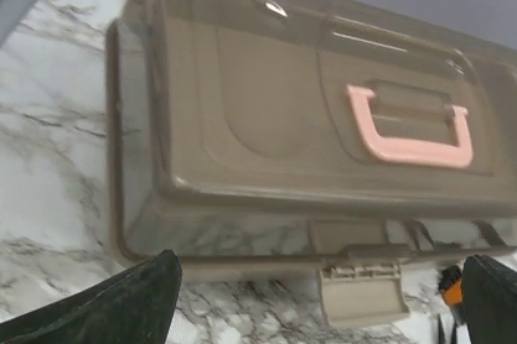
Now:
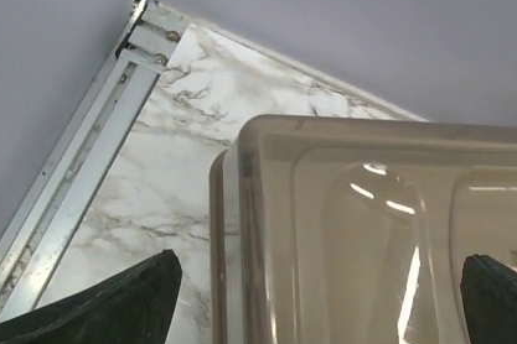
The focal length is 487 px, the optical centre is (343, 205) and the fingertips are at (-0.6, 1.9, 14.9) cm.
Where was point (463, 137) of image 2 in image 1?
out of view
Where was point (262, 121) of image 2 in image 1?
out of view
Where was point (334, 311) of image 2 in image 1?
[226, 87]
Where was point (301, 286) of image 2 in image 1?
[199, 68]
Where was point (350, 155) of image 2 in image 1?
out of view
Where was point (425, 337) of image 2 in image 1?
[300, 120]
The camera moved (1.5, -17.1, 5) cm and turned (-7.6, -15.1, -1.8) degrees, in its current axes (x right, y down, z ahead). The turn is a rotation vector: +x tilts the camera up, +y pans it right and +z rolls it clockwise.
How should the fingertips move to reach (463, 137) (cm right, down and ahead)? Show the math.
In image 1: out of view, so can't triangulate
Estimated depth: about 29.7 cm
Right of the camera = (x - centre x) * depth / focal length = (463 - 343) * 29.7 / 487 = 7.3 cm
Down from the camera = (y - centre y) * depth / focal length = (137 - 205) * 29.7 / 487 = -4.1 cm
From the fingertips = (right, down, depth) - fingertips = (7.3, -4.1, 29.7) - (-0.6, 1.9, 14.9) = (7.9, -6.0, 14.8) cm
Between the fingers? no
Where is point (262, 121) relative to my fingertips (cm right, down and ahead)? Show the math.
In image 1: out of view, so can't triangulate
Estimated depth: about 26.8 cm
Right of the camera = (x - centre x) * depth / focal length = (262 - 343) * 26.8 / 487 = -4.5 cm
Down from the camera = (y - centre y) * depth / focal length = (121 - 205) * 26.8 / 487 = -4.6 cm
From the fingertips = (right, down, depth) - fingertips = (-4.5, -4.6, 26.8) - (-0.6, 1.9, 14.9) = (-3.9, -6.5, 11.9) cm
Between the fingers? no
